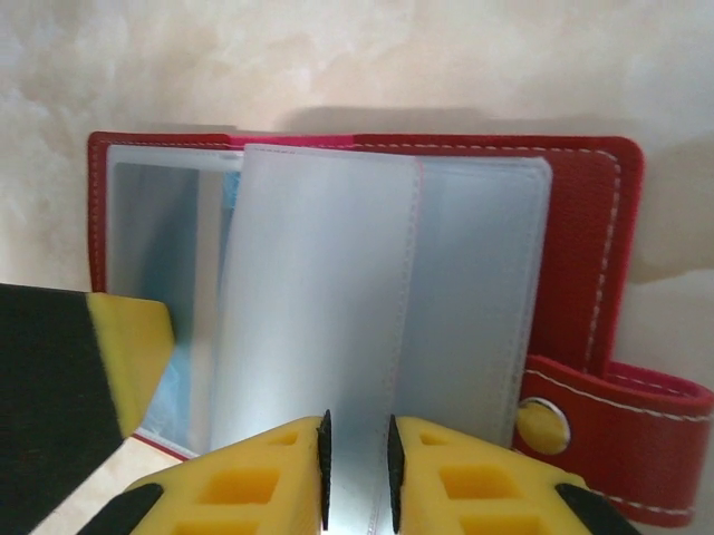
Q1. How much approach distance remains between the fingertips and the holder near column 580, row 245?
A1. 0.3 inches

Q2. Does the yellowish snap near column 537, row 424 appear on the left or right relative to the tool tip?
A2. right

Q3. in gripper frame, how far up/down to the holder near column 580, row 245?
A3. up: 1.6 inches

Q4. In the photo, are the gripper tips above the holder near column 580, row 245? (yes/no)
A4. no

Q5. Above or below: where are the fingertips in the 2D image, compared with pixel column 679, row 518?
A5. above

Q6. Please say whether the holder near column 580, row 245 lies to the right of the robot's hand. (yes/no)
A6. yes

